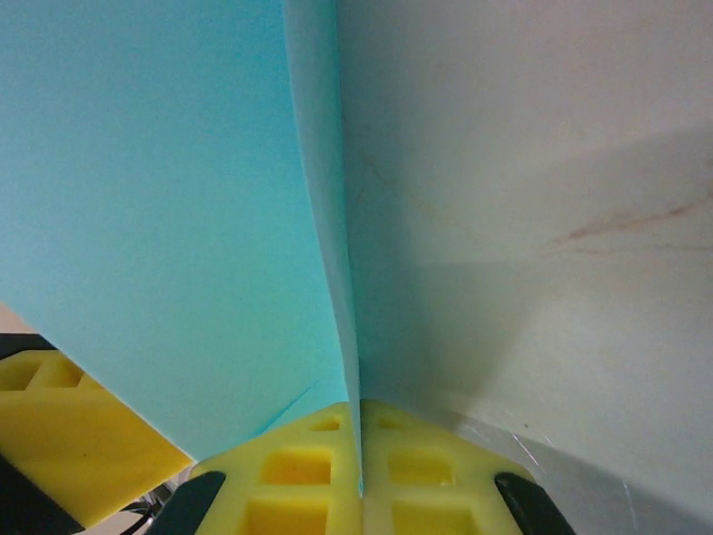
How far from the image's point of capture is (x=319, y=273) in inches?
3.44

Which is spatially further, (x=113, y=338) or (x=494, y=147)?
(x=113, y=338)

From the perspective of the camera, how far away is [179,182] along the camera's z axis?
3.07 inches

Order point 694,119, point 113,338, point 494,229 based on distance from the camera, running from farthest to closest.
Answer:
point 113,338 → point 494,229 → point 694,119

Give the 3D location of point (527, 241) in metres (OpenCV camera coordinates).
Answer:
(0.026, -0.004, 0.065)

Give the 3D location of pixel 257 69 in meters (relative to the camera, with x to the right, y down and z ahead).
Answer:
(-0.016, -0.032, 0.071)

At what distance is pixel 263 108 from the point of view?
73 millimetres

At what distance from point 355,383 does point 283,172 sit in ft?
0.160

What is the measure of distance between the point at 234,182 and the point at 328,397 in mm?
53

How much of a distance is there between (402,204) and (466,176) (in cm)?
1.4

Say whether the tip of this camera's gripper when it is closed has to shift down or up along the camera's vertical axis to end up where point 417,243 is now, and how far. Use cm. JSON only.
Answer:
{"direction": "up", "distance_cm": 3.8}

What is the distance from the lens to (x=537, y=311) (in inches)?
2.68

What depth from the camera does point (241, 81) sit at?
0.071 meters

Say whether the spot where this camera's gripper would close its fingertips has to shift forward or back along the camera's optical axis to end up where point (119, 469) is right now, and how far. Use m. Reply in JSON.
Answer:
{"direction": "forward", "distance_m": 0.024}

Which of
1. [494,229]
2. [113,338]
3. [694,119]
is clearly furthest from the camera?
[113,338]

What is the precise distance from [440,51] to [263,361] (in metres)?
0.069

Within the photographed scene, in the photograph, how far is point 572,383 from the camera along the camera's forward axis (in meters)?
0.069

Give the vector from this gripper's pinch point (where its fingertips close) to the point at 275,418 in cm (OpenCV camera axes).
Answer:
(-2.0, 0.2, 0.9)

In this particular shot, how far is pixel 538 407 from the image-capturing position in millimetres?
75

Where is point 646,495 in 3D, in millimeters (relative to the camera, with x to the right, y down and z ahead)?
(45, 35, 67)

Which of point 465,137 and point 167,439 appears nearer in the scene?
point 465,137

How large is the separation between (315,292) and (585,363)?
5.0cm

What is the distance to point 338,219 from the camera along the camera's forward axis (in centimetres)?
8.7

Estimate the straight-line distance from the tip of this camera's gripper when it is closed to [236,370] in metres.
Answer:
0.029

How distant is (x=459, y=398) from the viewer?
8.8 centimetres

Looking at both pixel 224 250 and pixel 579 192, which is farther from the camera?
pixel 224 250

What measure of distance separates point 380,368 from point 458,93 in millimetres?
63
